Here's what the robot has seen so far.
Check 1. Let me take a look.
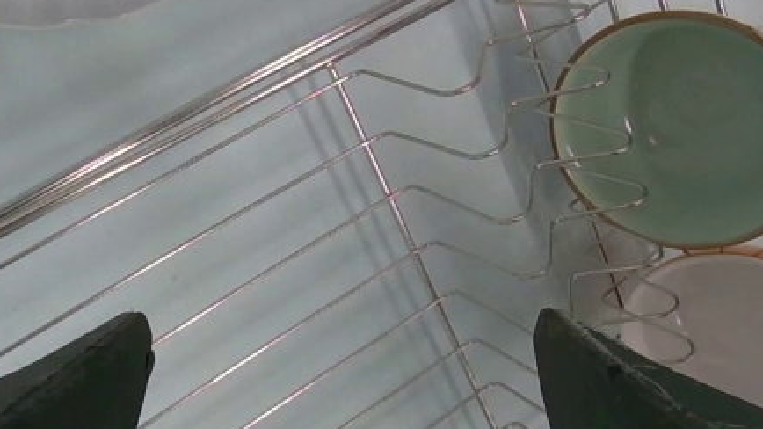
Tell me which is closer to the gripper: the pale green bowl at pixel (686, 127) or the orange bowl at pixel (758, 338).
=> The pale green bowl
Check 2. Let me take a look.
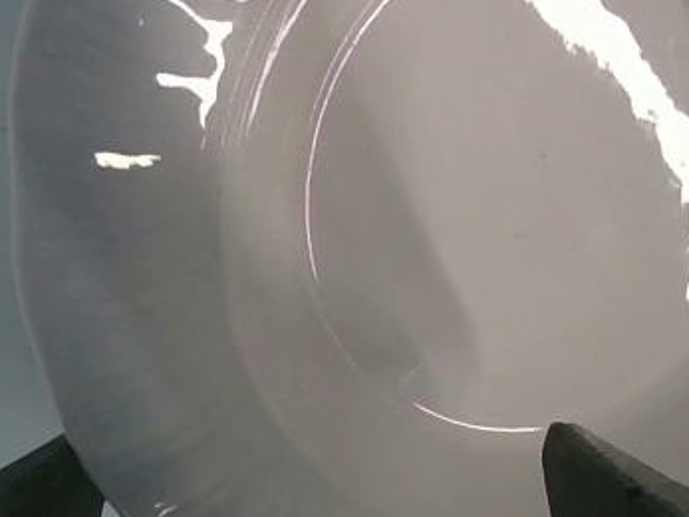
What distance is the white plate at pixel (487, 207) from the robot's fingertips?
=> 0.063 meters
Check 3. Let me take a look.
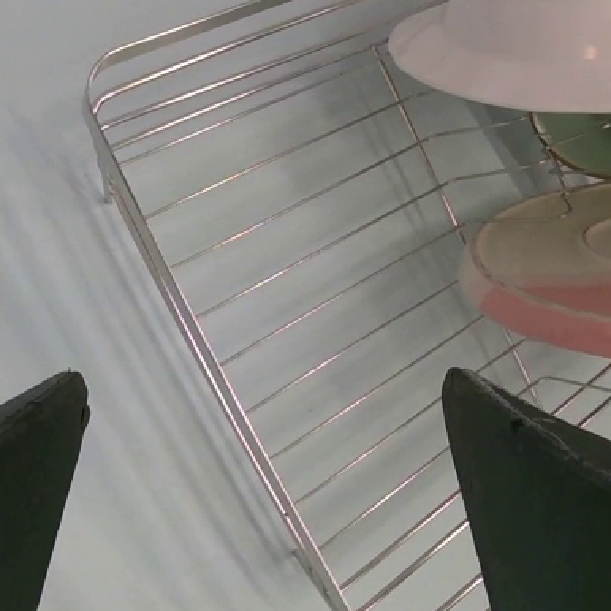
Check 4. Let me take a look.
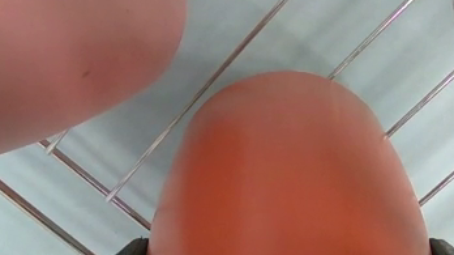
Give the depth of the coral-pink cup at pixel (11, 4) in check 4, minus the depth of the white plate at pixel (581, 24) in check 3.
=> -0.205 meters
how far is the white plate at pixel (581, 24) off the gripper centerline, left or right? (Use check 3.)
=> 0.154 meters right
